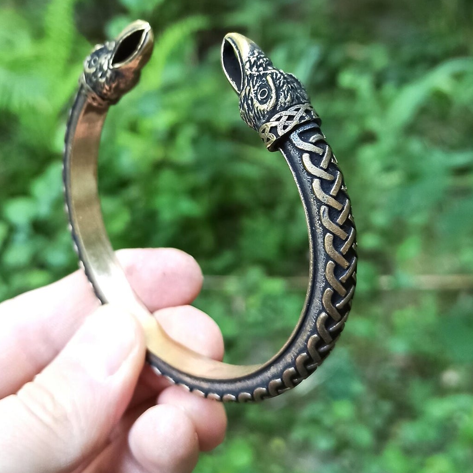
### How long is the open cuff bracelet located at 313,184 from one end to the other?
A: 26.4 cm
B: 49.1 cm
C: 7.6 cm
D: 14.2 cm
C

### Can you tell how far the open cuff bracelet located at 313,184 is from the camera?
A: 25.8 cm
B: 15.8 cm
B

